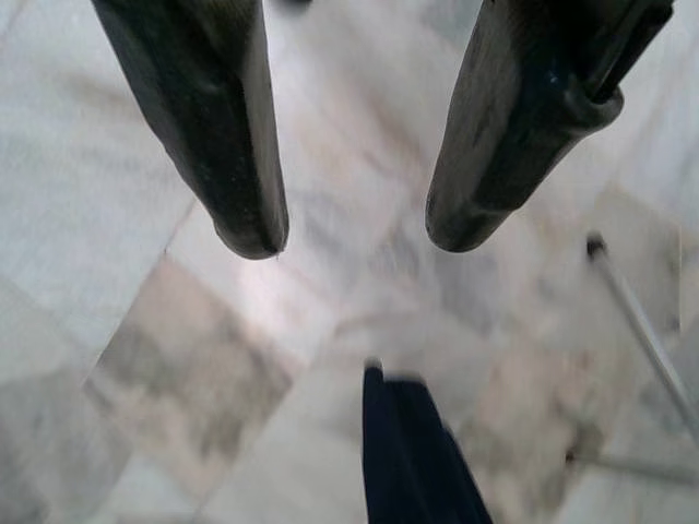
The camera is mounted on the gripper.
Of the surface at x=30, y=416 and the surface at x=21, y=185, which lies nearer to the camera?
The surface at x=21, y=185
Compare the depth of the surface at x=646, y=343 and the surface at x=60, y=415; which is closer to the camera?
The surface at x=646, y=343
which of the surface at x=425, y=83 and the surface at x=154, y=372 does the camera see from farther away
The surface at x=154, y=372
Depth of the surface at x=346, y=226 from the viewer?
Approximately 685 mm
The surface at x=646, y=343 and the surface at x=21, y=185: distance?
Approximately 963 mm
